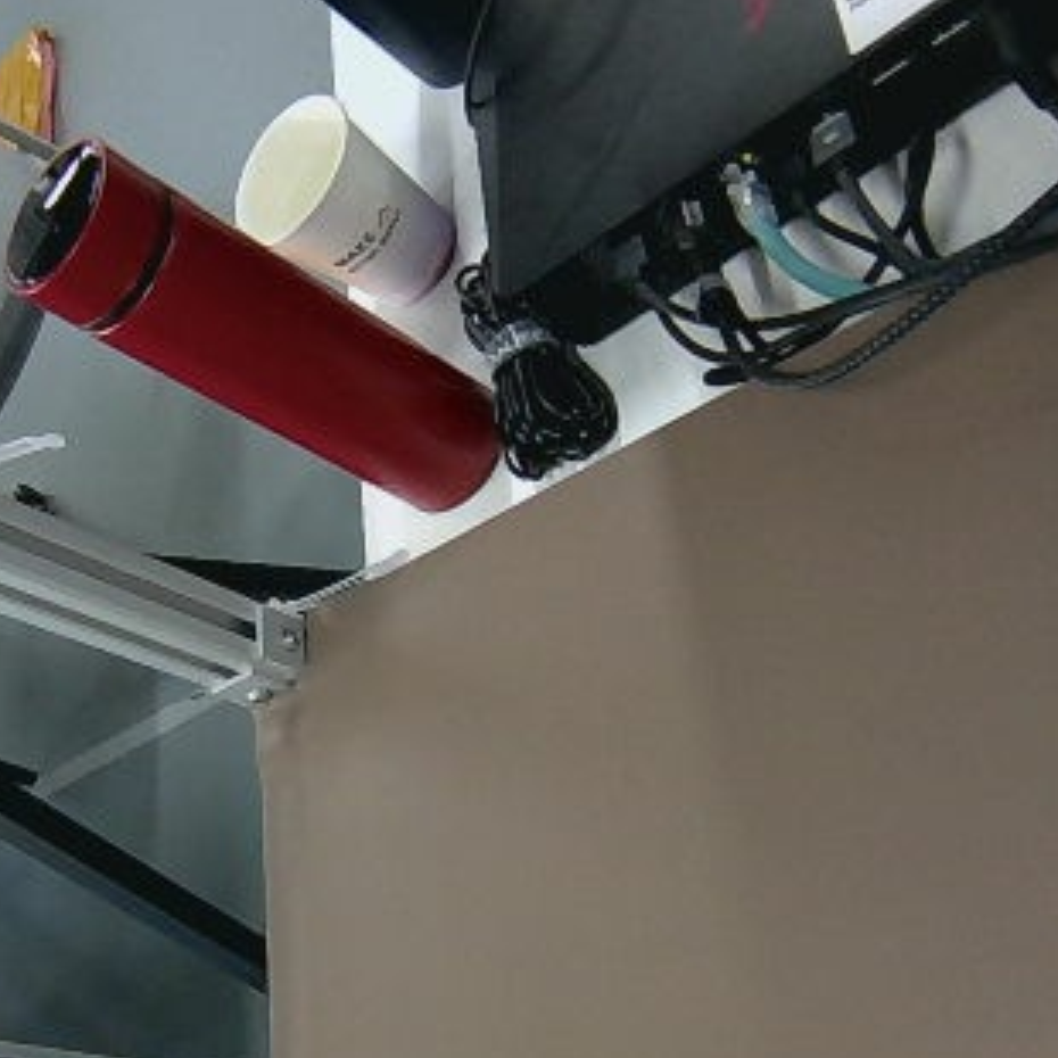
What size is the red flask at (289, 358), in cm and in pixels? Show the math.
Real span ≈ 23.7 cm
Endpoints: (26, 200), (485, 476)
Apparent span = √((485 − 26)² + (476 − 200)²) = 536 px
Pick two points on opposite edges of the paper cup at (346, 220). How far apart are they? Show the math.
Real span ≈ 11.5 cm
Endpoints: (261, 134), (422, 296)
Apparent span = √((422 − 261)² + (296 − 134)²) = 228 px
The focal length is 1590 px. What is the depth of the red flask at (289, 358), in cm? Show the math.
Depth = focal length × real span / apparent span = 1590 × 23.7 / 536 = 70.3 cm
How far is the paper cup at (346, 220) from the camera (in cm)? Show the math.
Depth = focal length × real span / apparent span = 1590 × 11.5 / 228 = 80.2 cm
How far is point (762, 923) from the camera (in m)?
0.53
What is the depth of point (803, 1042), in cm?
50.8
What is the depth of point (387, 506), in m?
0.80
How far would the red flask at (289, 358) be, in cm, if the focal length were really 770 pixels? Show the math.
Depth = focal length × real span / apparent span = 770 × 23.7 / 536 = 34.0 cm
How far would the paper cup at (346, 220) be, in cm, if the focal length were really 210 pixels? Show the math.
Depth = focal length × real span / apparent span = 210 × 11.5 / 228 = 10.6 cm
